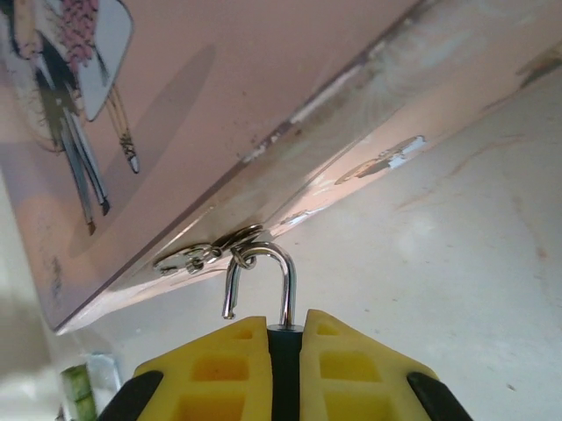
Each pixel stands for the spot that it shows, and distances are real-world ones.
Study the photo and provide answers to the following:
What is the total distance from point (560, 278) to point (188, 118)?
4.35 inches

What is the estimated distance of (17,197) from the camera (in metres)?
0.15

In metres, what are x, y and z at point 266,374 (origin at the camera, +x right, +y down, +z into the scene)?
(-0.002, 0.030, 0.063)

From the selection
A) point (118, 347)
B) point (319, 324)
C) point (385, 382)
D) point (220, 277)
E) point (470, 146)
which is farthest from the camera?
point (118, 347)

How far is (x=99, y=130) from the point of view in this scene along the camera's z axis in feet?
0.30

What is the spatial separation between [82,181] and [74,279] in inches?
1.53

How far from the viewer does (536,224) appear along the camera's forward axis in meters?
0.10

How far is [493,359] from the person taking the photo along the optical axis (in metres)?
0.11

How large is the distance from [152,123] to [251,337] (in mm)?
53

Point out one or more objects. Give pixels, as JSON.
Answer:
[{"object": "pink box", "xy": [263, 96]}]

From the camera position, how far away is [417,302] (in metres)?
0.13

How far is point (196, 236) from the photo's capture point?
0.272ft

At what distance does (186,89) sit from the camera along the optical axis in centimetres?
6.6

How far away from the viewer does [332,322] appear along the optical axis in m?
0.09

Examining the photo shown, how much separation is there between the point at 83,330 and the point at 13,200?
1.037 ft

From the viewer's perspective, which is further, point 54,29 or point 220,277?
point 220,277

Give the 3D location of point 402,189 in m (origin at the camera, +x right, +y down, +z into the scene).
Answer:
(0.045, -0.008, 0.126)
